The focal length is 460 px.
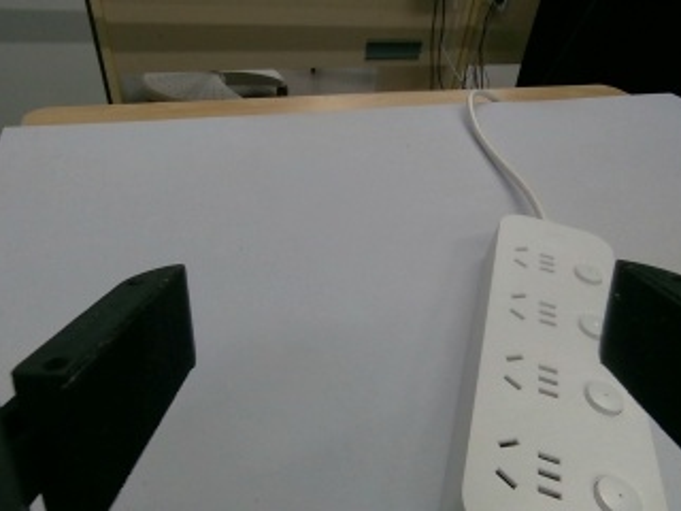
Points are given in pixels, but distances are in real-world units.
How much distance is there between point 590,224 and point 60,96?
132.2 cm

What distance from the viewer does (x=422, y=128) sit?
45.9cm

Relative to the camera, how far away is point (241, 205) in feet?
1.065

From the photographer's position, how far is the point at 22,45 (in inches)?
44.01

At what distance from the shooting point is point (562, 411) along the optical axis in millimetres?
177

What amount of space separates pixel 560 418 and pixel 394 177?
0.788ft

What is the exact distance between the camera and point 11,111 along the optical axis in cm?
118.9

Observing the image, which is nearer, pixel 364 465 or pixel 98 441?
pixel 98 441

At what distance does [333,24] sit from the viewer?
1400 mm

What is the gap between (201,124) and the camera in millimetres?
419

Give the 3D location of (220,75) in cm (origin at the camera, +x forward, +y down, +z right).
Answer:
(185.9, -72.3, -48.2)

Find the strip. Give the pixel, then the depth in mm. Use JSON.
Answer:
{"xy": [547, 373], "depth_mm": 192}

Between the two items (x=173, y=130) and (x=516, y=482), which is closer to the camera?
(x=516, y=482)

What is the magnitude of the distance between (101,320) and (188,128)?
0.369 meters

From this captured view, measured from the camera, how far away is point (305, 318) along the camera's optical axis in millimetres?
245

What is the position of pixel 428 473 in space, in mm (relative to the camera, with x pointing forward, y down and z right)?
(185, 88, 36)

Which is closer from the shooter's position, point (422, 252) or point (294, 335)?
point (294, 335)

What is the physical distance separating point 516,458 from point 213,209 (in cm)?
23.9
